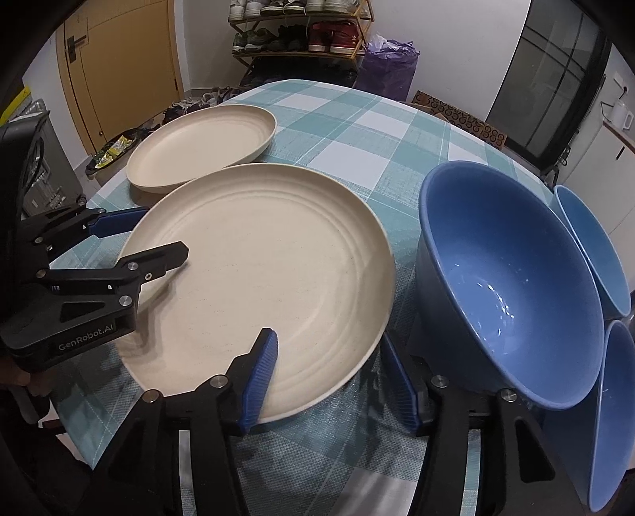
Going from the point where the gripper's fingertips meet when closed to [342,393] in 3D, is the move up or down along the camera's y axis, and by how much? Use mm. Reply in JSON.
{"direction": "down", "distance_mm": 37}

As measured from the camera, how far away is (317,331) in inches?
5.63

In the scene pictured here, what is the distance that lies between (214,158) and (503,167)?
0.464m

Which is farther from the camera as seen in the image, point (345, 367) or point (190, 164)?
point (190, 164)

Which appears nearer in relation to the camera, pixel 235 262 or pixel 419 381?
pixel 419 381

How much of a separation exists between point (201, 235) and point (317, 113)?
0.282 meters

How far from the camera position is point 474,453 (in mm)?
117

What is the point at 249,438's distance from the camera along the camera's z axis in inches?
4.63

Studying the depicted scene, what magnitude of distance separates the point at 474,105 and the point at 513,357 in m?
1.224

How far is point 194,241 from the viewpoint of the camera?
0.171 meters

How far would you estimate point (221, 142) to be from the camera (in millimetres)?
254

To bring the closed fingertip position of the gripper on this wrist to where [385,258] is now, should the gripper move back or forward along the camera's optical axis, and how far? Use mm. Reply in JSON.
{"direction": "forward", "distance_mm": 22}

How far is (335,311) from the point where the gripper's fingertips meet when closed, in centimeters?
2.4

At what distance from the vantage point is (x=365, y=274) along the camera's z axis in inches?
6.24

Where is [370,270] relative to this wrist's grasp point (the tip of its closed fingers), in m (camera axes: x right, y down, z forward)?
(0.026, -0.039, 0.029)

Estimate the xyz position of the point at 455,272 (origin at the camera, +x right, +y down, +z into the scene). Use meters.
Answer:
(0.100, -0.002, 0.176)

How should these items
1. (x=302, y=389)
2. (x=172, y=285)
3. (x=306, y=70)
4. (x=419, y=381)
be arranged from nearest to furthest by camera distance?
(x=419, y=381), (x=302, y=389), (x=172, y=285), (x=306, y=70)

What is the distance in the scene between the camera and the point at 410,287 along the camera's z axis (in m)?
0.183

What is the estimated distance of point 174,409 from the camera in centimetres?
6.1

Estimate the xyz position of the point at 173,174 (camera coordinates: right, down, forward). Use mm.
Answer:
(-178, -114, 221)

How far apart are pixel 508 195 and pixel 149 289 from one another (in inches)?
11.37

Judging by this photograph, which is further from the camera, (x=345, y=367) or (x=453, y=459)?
(x=345, y=367)

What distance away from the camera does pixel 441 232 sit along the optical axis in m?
0.159

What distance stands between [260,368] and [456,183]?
6.30 inches

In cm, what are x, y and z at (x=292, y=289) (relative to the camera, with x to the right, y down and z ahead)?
(-2.4, 1.0, 15.8)

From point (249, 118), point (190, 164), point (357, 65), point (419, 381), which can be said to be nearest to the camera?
point (419, 381)
